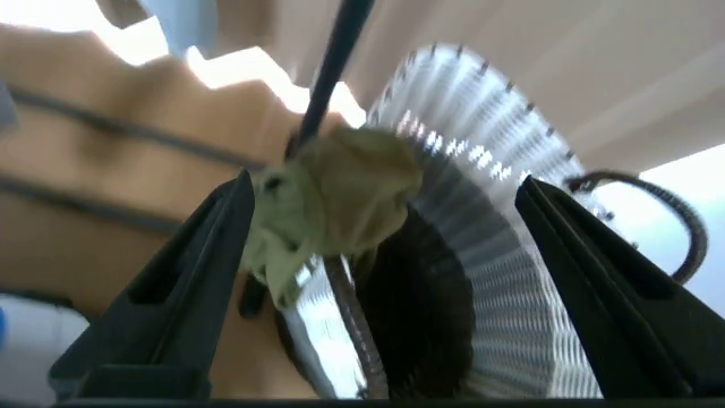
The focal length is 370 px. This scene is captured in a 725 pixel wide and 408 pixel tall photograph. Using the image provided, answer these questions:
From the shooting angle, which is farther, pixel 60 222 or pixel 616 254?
pixel 60 222

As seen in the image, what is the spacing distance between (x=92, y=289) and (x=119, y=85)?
1.115 feet

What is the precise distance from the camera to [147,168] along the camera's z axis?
61.0 cm

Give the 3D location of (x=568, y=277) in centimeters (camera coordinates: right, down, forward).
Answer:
(6.7, 2.4, 11.8)

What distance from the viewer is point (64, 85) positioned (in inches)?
23.42

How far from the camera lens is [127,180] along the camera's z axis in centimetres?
59.8

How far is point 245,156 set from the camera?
2.162 ft

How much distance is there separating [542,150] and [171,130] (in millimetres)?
576

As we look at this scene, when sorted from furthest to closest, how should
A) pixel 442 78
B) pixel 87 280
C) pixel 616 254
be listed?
1. pixel 87 280
2. pixel 442 78
3. pixel 616 254

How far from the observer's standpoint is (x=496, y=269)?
1.598 ft

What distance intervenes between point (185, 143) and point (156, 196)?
10.3 centimetres

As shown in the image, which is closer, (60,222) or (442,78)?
(442,78)

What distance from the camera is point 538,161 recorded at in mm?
373

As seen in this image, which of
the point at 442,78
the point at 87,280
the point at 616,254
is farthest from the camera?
the point at 87,280

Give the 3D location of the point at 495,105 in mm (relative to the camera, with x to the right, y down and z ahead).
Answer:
(132, -95, 362)

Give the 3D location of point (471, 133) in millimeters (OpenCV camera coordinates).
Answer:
(121, -76, 403)

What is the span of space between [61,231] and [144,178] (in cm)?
13.9

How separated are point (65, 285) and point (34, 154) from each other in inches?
8.40

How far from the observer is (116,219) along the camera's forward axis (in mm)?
578

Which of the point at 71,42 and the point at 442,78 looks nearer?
the point at 442,78

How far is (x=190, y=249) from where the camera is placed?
0.360 ft

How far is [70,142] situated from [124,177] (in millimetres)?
98

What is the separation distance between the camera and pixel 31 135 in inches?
22.43
